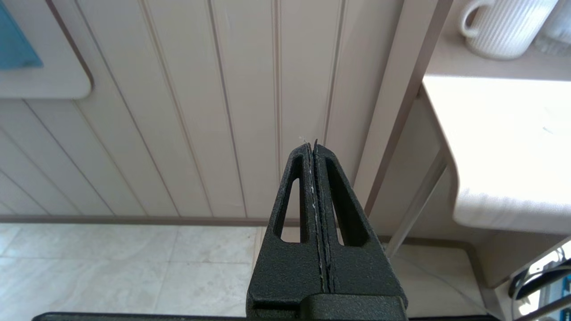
<question>Of point 206,281 and point 422,86, which lies nearer to the camera?</question>
<answer>point 422,86</answer>
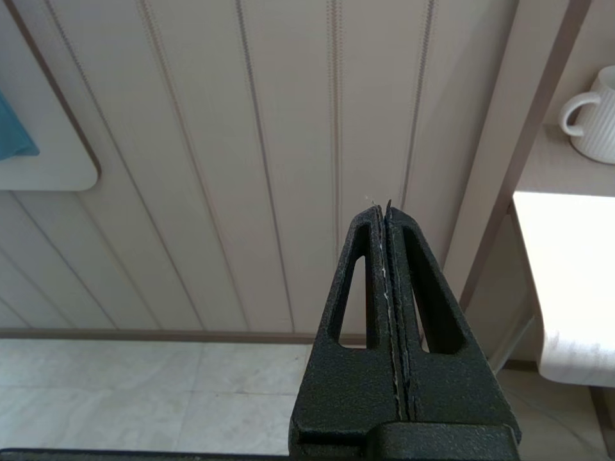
<question>Of point 77,136 and point 104,269, which lies nearer to the camera?</question>
<answer>point 77,136</answer>
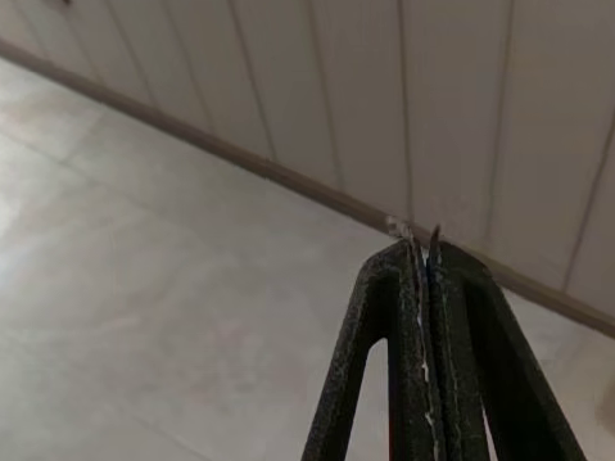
<question>Of point 592,138 and point 607,382, which lies nearer to the camera?</question>
<answer>point 592,138</answer>
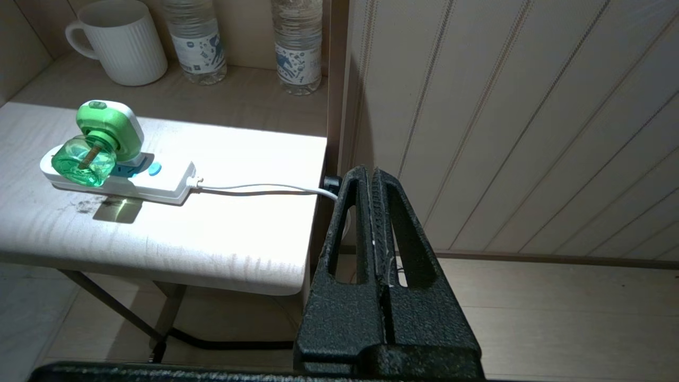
<question>Of point 84,130 and point 616,117, which lies nearer to the camera?</question>
<answer>point 84,130</answer>
